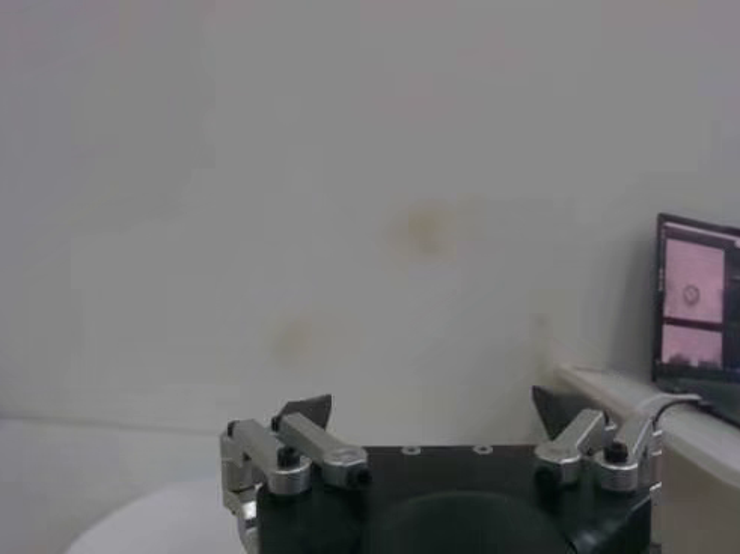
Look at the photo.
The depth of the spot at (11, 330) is 0.668 m.
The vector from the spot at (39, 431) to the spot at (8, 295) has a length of 0.173 m.
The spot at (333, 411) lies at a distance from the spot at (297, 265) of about 0.216 m.
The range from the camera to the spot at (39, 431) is 0.648 m.
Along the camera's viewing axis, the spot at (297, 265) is 0.694 m out.
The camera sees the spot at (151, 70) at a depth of 0.651 m.
